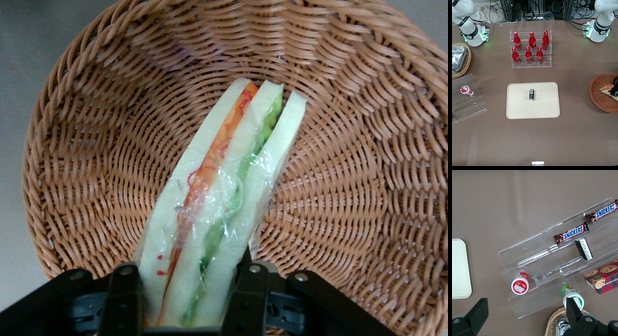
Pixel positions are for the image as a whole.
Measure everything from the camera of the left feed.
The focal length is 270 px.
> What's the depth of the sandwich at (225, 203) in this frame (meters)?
0.134 m
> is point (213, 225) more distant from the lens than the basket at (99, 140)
No
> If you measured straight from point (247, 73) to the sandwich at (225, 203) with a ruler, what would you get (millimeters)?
105 mm
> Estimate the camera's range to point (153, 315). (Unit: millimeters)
111 mm
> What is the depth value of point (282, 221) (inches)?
8.4 in
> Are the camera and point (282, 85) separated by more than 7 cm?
Yes
